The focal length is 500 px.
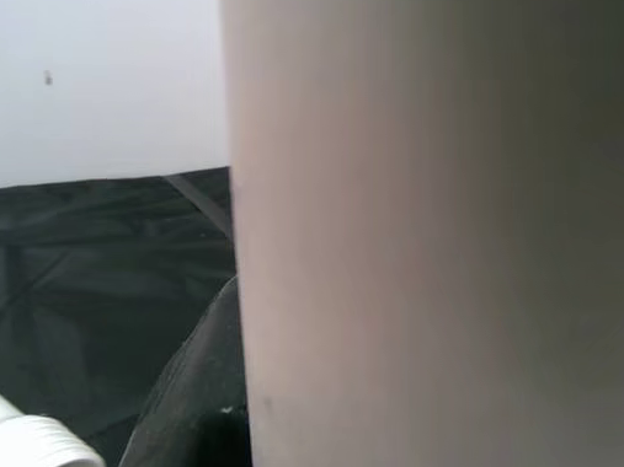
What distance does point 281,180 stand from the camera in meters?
0.056

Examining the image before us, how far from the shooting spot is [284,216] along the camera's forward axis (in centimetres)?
5.7

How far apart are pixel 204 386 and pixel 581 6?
0.196ft

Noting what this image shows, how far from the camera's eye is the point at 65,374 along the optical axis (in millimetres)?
337

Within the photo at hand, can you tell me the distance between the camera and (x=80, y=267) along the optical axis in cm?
44.6

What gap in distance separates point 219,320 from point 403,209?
0.127 ft

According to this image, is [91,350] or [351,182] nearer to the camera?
[351,182]

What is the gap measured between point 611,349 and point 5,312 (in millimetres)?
421

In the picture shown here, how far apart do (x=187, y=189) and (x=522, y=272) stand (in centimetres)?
55.3

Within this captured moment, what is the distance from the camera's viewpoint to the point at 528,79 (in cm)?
4.4

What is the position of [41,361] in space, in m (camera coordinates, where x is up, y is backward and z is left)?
(-0.084, -0.344, 0.178)

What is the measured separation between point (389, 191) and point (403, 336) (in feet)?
0.054

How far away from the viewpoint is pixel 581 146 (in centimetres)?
4.5

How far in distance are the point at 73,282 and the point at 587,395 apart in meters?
0.435

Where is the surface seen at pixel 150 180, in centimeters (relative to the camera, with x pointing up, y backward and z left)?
(6.0, -56.4, 17.8)

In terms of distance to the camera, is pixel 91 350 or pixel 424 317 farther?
pixel 91 350

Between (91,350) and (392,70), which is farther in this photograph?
(91,350)

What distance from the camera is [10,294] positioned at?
1.322 feet

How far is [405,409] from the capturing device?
5.8cm

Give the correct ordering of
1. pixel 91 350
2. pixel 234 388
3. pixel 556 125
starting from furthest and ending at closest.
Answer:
pixel 91 350 > pixel 234 388 > pixel 556 125

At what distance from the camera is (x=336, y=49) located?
0.048 meters

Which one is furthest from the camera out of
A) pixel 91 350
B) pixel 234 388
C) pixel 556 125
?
pixel 91 350

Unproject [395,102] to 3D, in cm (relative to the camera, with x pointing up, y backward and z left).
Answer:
(1.3, -4.7, -0.8)
